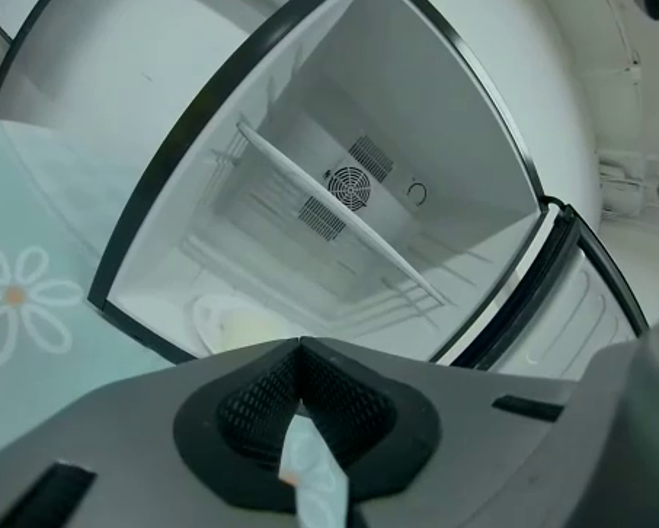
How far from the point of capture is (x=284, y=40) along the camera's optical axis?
108 millimetres

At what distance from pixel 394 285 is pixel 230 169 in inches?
13.35

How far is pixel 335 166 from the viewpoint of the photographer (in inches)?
13.63

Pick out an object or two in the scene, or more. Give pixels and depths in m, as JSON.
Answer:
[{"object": "fridge", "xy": [421, 104], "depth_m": 0.230}]

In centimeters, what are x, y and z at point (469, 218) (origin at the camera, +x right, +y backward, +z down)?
(24.0, -34.3, -7.0)

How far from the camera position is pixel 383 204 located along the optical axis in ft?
1.298

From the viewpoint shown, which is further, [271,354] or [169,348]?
[169,348]

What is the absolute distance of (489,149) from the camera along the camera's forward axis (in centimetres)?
22.3

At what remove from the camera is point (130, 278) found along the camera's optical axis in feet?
0.543

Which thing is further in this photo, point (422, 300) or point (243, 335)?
point (422, 300)

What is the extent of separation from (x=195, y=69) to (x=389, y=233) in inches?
26.60

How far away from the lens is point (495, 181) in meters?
0.265

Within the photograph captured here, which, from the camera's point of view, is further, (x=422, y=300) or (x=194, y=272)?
(x=422, y=300)

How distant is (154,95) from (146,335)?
2.139 ft

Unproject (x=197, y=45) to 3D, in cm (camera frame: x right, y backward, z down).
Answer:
(-36.3, -36.3, -60.3)

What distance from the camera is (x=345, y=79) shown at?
26.3cm

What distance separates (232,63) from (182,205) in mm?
143

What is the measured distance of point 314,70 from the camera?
0.230m
